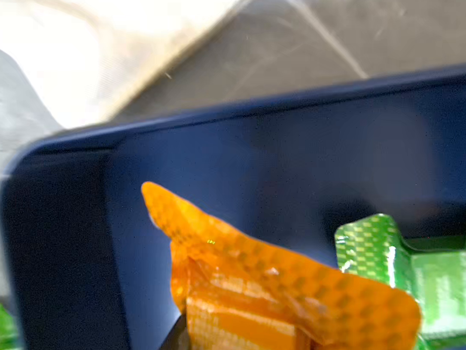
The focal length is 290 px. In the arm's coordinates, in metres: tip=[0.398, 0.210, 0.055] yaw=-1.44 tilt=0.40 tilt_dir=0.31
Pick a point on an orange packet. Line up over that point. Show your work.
Orange packet: pixel (283, 317)
Where the gripper would land: (243, 330)
Error right in the image ≈ 0.011 m
Error up in the image ≈ 0.023 m
Image right, in the arm's axes = (cos(yaw), sin(yaw)) = (cos(-1.44), sin(-1.44)) = (0.130, -0.991)
Image up, in the arm's axes = (-sin(yaw), cos(yaw)) = (0.991, 0.130)
Move = error right × image right + error up × image up = 0.011 × (0.130, -0.991) + 0.023 × (0.991, 0.130) = (0.024, -0.008) m
Goal = tip + move = (0.398, 0.210) + (0.024, -0.008) = (0.422, 0.202) m
Distance to move = √(0.024² + (-0.008)²) = 0.025 m
Lined up before moving (within 0.02 m)? 0.025 ≥ 0.02, so no
